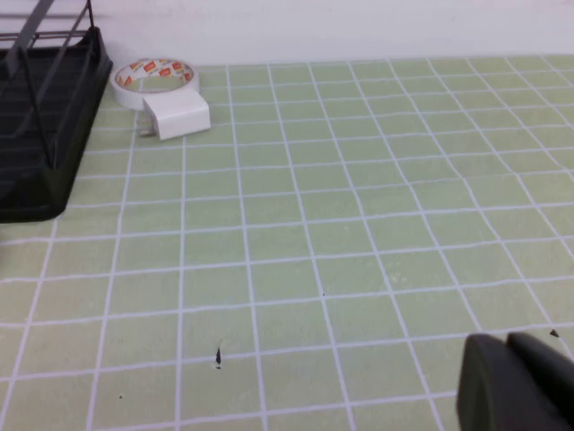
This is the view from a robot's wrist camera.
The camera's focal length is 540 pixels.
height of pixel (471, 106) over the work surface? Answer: 0 mm
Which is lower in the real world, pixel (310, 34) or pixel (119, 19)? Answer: pixel (310, 34)
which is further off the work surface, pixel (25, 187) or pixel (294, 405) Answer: pixel (25, 187)
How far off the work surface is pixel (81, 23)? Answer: 45 mm
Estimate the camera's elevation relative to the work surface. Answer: 282 mm
